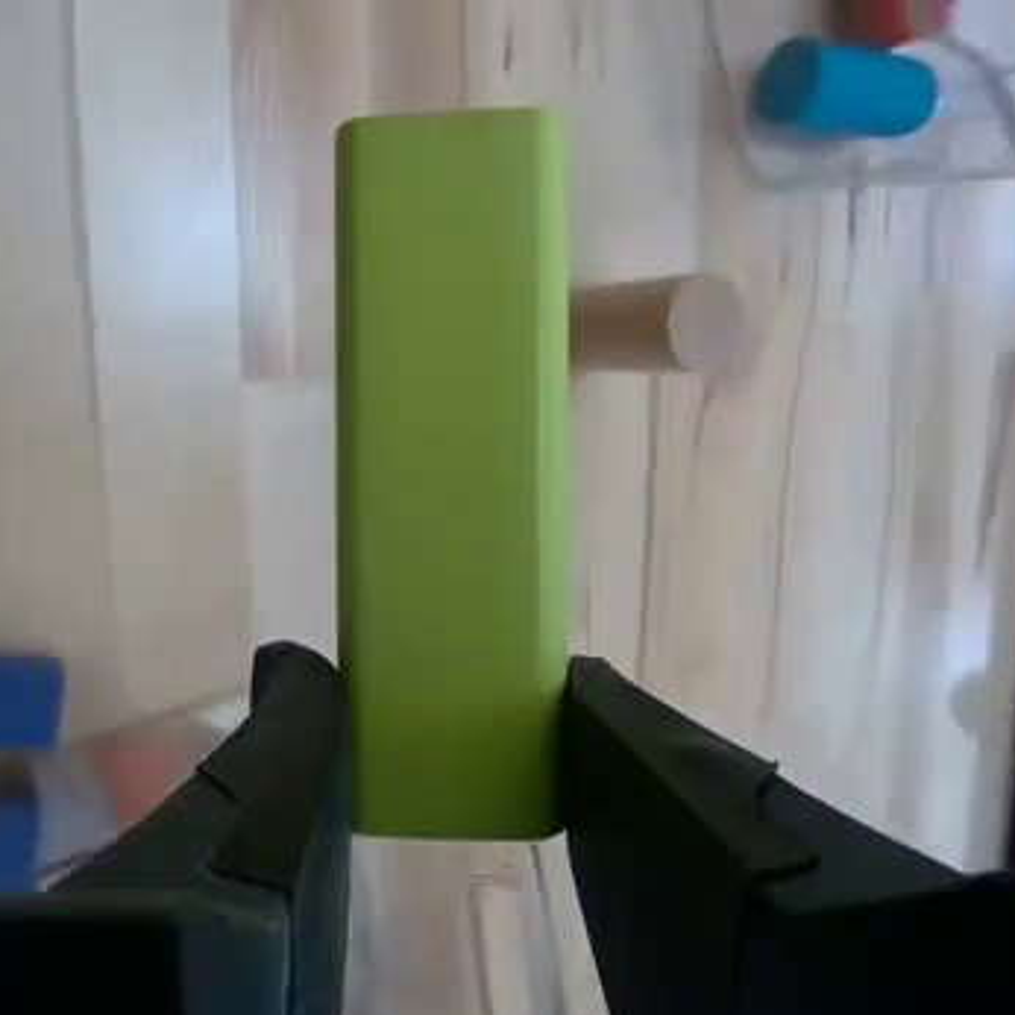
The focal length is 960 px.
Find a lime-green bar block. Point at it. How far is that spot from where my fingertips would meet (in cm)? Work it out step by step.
Where the fingertips would meet: pixel (463, 693), depth ~ 10.9 cm
Lime-green bar block: pixel (453, 177), depth ~ 9.5 cm
Ahead = object depth - fingertip depth = 9.5 - 10.9 = -1.4 cm
Right of the fingertips ~ -0.2 cm
Down from the fingertips ~ -5.4 cm
Distance = sqrt(ahead**2 + right**2 + down**2) = sqrt((-1.4)**2 + (-0.2)**2 + (-5.4)**2) = 5.6 cm
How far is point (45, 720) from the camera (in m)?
0.273
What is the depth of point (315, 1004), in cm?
7.9
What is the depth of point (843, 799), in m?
0.443
